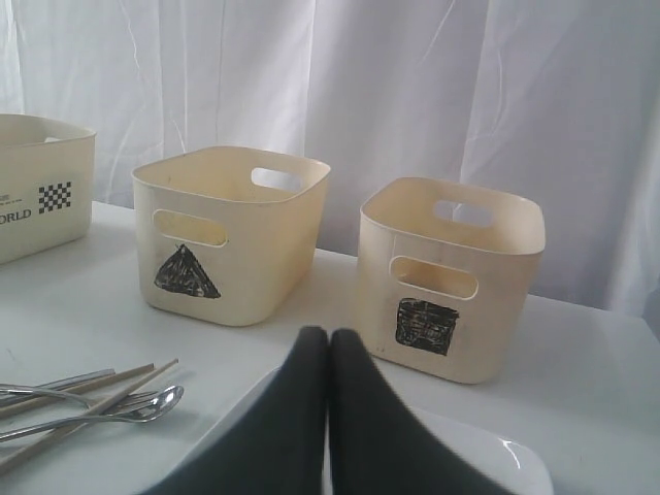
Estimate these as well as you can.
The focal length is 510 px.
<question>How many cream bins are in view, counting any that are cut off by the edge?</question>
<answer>There are three cream bins in view.</answer>
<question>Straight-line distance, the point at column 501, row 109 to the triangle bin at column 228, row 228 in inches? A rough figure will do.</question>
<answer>17</answer>
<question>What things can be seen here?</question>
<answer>Bins, metal utensils, brown sticks, a plate, a curtain</answer>
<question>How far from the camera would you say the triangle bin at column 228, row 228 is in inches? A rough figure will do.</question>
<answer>19</answer>
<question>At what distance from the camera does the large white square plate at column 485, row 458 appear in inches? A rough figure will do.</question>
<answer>16</answer>
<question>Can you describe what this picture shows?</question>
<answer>Cream-coloured bins stand on a white table in front of a pale curtain, with metal utensils, thin brown sticks and a white plate nearer the camera, and dark gripper fingers at the bottom.</answer>
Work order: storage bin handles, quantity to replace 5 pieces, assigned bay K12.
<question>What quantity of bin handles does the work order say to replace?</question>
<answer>5 pieces</answer>
